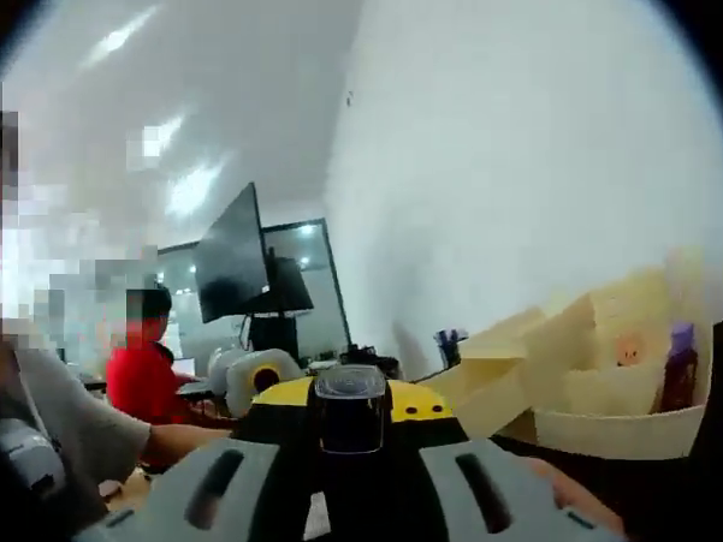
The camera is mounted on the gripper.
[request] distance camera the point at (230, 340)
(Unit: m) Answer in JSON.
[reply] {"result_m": 2.21}
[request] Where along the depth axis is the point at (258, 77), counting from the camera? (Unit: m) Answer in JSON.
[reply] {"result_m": 1.08}
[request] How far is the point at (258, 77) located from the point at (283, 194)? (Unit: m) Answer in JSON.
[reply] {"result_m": 1.29}
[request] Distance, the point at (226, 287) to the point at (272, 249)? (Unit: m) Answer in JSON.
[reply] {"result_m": 0.46}
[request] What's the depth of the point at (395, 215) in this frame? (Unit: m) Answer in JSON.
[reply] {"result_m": 1.10}
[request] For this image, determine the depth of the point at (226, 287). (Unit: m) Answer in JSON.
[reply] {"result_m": 0.80}
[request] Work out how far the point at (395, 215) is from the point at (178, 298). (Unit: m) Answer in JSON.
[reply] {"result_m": 2.49}
